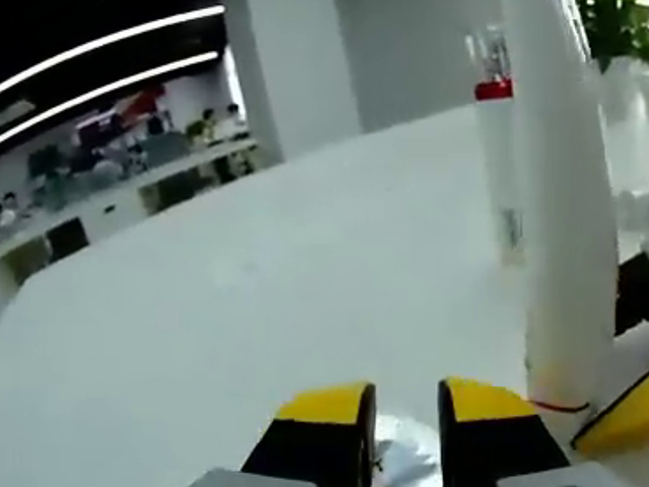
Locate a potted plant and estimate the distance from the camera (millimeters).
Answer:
[619,22], 512 millimeters

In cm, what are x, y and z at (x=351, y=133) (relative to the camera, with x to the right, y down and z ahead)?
(20.5, -87.7, 289.7)

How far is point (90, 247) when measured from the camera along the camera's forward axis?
0.746 meters

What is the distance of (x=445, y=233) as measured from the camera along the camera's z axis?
328 millimetres

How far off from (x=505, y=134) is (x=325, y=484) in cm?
21.9

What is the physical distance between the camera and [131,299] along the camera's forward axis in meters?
0.399

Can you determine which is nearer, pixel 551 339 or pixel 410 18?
pixel 551 339

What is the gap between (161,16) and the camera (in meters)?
3.653

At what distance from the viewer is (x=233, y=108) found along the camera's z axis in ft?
16.335

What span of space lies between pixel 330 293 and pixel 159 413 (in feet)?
0.520

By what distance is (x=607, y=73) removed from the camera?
562mm

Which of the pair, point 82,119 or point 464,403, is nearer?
point 464,403

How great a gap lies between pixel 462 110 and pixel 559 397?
1.255 m

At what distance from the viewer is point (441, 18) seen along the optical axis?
8.205 ft

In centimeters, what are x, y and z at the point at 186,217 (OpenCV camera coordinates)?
(-27.7, -4.5, 70.8)

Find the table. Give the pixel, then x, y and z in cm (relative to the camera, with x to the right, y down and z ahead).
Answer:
[223, 297], at (-9.5, 5.0, 33.8)

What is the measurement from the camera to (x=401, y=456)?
0.465ft

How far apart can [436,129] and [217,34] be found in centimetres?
491.0
